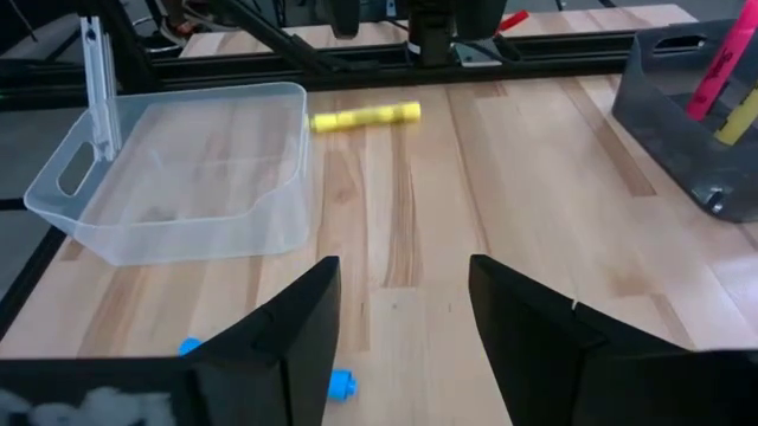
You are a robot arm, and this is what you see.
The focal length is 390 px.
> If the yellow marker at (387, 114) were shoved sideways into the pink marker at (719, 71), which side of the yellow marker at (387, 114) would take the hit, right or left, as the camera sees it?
right
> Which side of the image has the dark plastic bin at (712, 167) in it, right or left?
right
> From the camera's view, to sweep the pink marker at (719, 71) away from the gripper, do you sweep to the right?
yes
